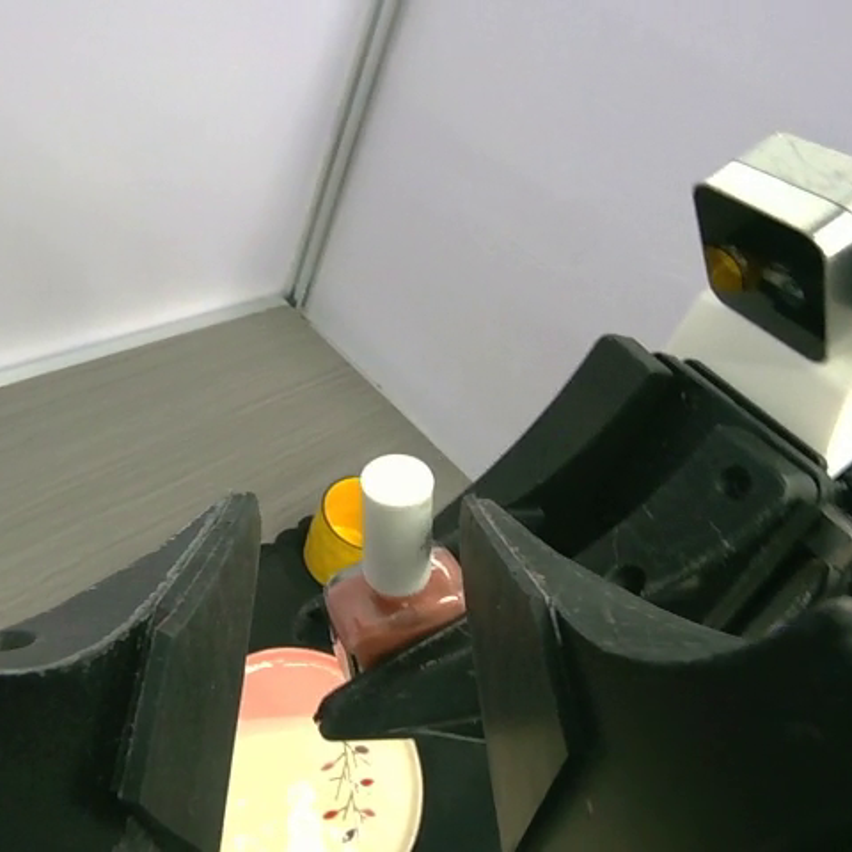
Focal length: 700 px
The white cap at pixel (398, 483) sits 1.1 centimetres from the gripper's fingertips.
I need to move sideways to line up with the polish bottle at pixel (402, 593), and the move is 1.0 centimetres to the right.
